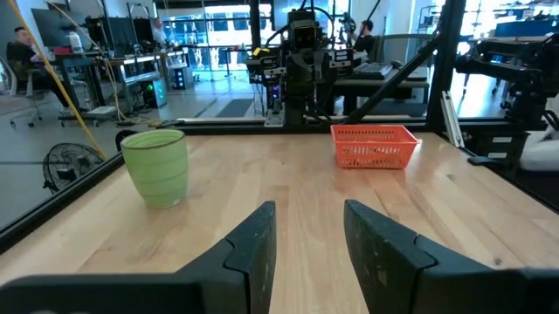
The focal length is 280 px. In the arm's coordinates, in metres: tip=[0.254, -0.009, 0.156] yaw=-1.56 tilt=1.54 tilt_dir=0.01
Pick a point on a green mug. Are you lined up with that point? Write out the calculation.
Green mug: at (154, 148)
Spot straight below the gripper: below the picture
Error right in the picture ≈ -0.182 m
Error up in the picture ≈ 0.262 m
Picture right, in the arm's axes = (cos(yaw), sin(yaw)) = (cos(-1.56), sin(-1.56)) = (0.011, -1.000)
Picture up, in the arm's axes = (-sin(yaw), cos(yaw)) = (1.000, 0.011)
Move = error right · picture right + error up · picture up = -0.182 · (0.011, -1.000) + 0.262 · (1.000, 0.011) = (0.260, 0.185) m
New position = tip + move = (0.254, -0.009) + (0.260, 0.185) = (0.514, 0.176) m
Distance to move = √(0.260² + 0.185²) = 0.319 m
Lined up (within 0.02 m)? 0.319 ≥ 0.02, so no
